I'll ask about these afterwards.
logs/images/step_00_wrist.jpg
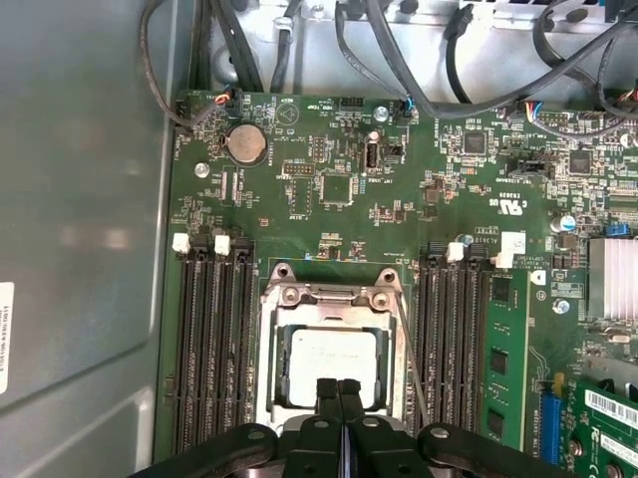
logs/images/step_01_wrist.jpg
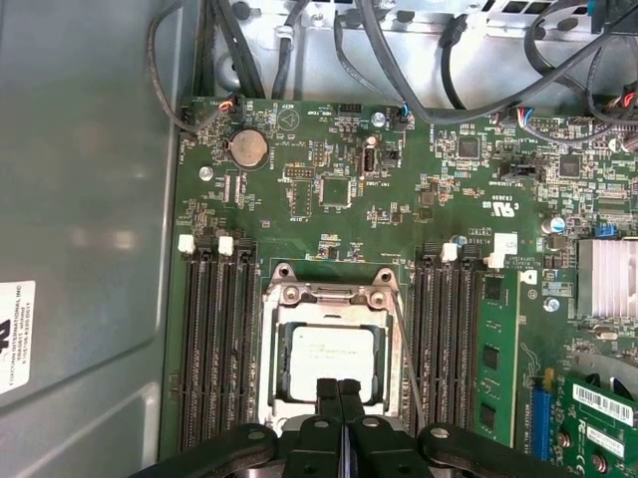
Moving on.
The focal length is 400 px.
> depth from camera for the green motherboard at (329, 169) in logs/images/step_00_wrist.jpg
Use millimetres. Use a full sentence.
The camera is separated from the green motherboard at (329, 169) in logs/images/step_00_wrist.jpg by 212 millimeters.
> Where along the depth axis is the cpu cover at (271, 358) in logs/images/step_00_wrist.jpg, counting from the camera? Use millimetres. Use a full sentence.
The distance between the lens and the cpu cover at (271, 358) in logs/images/step_00_wrist.jpg is 205 millimeters.
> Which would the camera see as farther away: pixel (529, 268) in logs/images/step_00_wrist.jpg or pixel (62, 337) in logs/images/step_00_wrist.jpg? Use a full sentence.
Of pixel (529, 268) in logs/images/step_00_wrist.jpg and pixel (62, 337) in logs/images/step_00_wrist.jpg, the more remote from the camera is pixel (529, 268) in logs/images/step_00_wrist.jpg.
